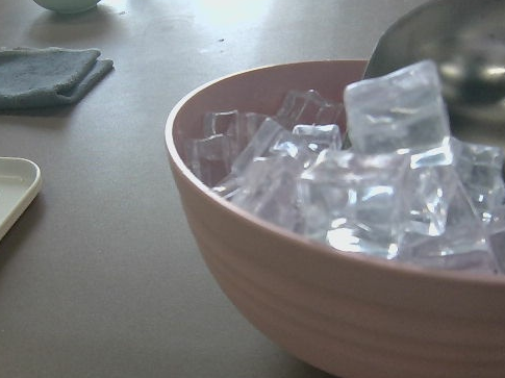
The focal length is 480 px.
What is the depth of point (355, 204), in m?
0.155
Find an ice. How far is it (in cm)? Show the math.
Location: (395, 110)
Edge pixels: (348, 122), (442, 100)
Span in pixels = √((442 − 348)² + (122 − 100)²) = 97 px
Physical span ≈ 3.4 cm
Distance = focal length × physical span / span in pixels = 480 × 3.4 / 97 = 16.8 cm
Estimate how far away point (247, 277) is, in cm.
14.9
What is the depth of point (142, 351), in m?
0.251
